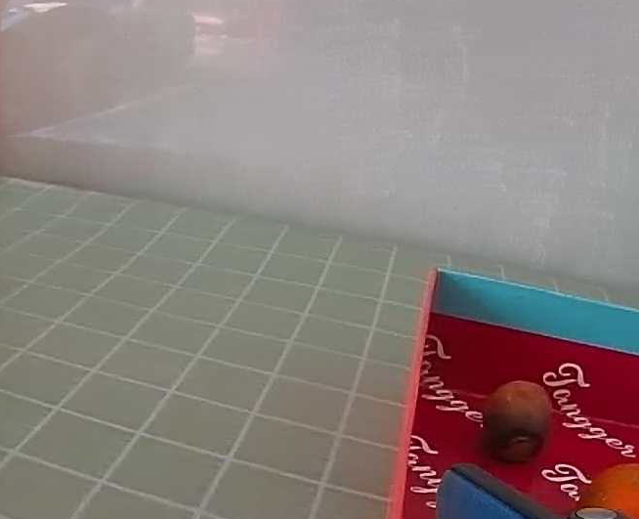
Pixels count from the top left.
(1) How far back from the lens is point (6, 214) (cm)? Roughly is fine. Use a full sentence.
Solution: From the lens, point (6, 214) is about 47 cm away.
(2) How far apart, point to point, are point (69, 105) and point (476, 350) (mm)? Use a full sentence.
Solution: From point (69, 105) to point (476, 350) it is 404 mm.
